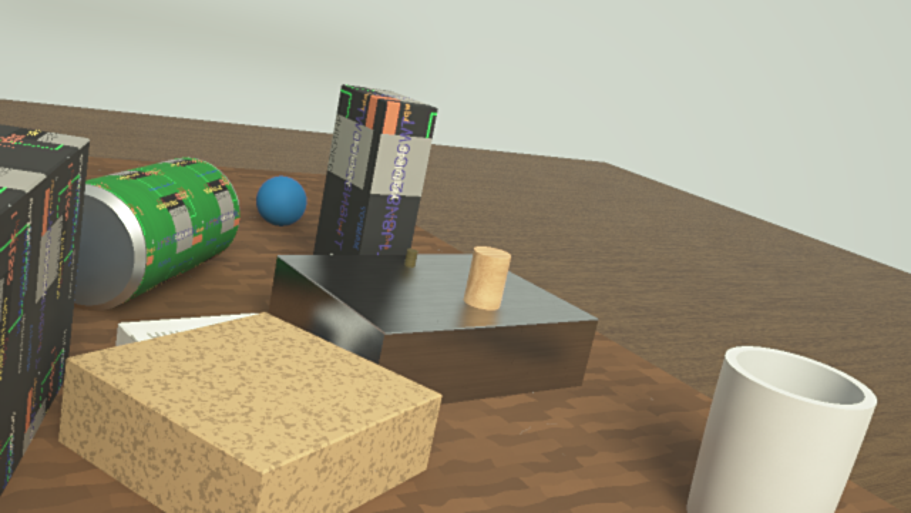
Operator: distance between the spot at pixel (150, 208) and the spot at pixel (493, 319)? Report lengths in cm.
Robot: 18.6 centimetres
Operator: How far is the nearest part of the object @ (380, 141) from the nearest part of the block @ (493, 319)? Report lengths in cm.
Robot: 0.7 centimetres
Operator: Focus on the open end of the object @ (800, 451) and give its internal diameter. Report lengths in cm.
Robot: 5.2 centimetres
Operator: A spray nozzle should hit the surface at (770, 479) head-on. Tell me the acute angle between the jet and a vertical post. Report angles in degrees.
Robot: 88 deg
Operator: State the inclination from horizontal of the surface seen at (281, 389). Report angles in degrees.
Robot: 0 deg
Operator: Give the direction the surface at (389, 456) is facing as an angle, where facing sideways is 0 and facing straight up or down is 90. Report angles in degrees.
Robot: 0 deg
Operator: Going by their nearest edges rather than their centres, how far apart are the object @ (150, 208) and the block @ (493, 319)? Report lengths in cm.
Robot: 5.1 centimetres
